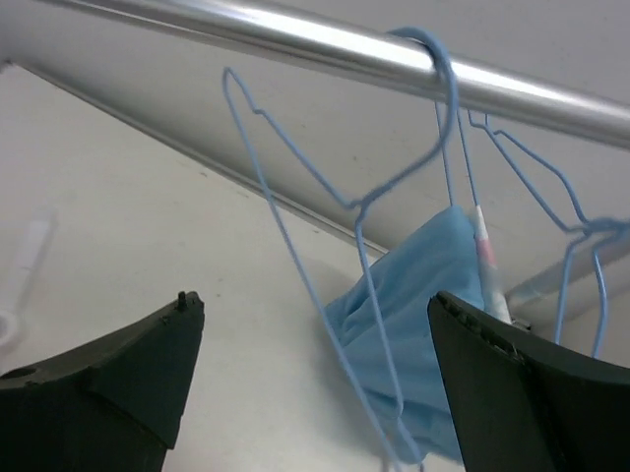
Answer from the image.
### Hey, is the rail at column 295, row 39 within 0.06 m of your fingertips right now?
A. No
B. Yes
A

